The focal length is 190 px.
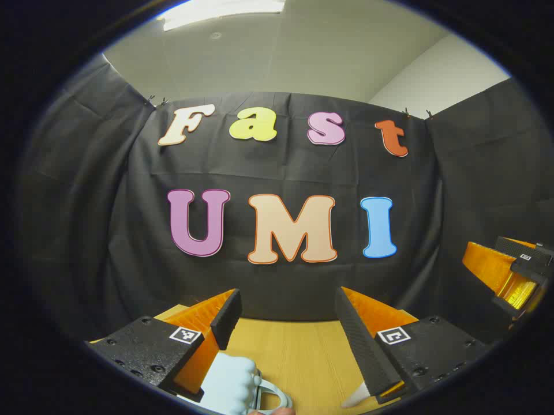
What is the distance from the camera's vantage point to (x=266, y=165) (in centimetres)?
70.1

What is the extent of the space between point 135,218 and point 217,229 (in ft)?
1.513

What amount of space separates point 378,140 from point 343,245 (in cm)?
55.3

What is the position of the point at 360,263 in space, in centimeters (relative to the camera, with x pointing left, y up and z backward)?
(-32.2, -25.0, -63.6)

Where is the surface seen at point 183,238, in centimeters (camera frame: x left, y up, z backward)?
(38.4, -14.0, -67.5)

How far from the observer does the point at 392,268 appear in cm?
62.8

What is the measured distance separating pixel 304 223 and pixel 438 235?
0.665 m

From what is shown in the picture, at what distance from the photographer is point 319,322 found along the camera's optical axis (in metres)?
0.596

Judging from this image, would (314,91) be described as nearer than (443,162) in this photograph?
No

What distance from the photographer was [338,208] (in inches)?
26.34

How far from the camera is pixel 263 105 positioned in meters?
0.763

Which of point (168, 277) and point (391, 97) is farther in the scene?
point (391, 97)

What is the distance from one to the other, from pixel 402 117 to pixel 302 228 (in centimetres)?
87.4

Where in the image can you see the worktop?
(302, 351)

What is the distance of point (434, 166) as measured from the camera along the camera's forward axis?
667 mm

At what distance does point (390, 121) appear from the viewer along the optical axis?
2.355 feet

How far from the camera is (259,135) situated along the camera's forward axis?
73.7cm
